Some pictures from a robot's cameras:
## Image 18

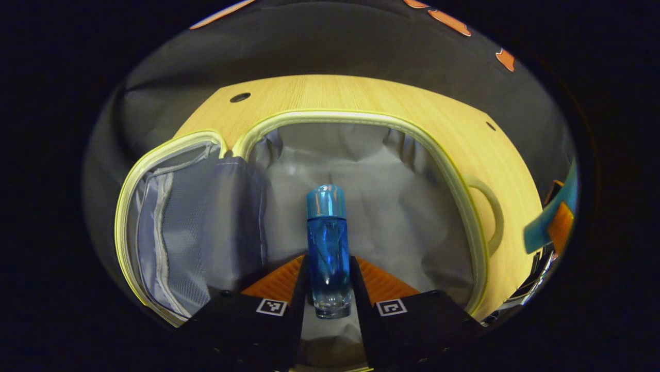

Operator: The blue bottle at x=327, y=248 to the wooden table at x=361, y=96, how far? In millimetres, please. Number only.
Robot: 425
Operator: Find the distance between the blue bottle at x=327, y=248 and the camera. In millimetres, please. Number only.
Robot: 125
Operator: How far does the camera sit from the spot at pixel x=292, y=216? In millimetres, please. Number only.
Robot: 177
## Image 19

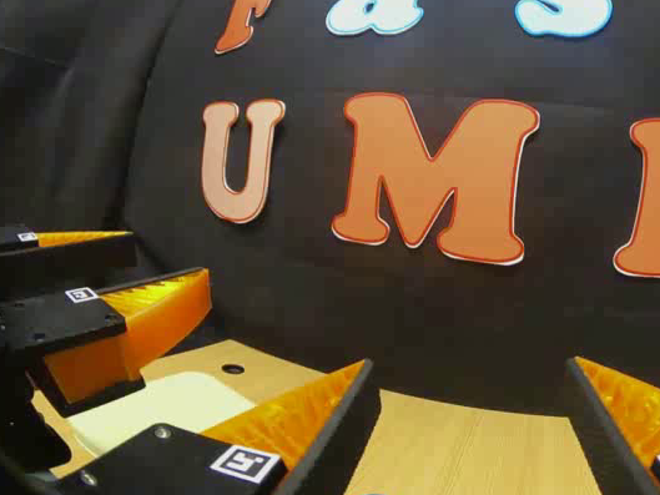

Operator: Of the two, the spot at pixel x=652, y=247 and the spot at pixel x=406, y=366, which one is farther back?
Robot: spot at pixel x=406, y=366
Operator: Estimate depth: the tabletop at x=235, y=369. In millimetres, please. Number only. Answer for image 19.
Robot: 905
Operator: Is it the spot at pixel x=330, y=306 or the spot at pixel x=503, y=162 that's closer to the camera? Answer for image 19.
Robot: spot at pixel x=503, y=162
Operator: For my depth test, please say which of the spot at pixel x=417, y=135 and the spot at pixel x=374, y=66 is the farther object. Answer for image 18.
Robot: spot at pixel x=374, y=66
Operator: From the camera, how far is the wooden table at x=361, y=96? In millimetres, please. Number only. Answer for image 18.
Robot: 371
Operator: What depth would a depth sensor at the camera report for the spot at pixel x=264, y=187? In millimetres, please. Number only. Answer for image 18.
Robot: 188
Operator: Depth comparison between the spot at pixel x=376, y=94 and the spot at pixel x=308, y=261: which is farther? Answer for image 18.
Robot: spot at pixel x=376, y=94
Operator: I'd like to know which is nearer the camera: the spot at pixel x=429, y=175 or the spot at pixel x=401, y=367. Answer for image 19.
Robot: spot at pixel x=429, y=175
